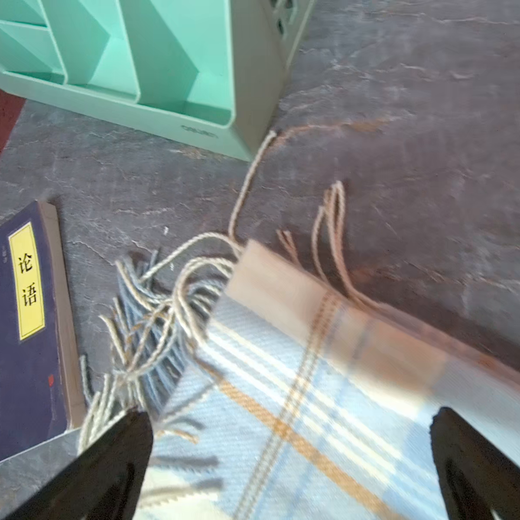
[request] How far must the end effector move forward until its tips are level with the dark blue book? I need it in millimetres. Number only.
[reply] 127
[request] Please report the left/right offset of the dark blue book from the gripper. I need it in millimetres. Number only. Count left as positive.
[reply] 239
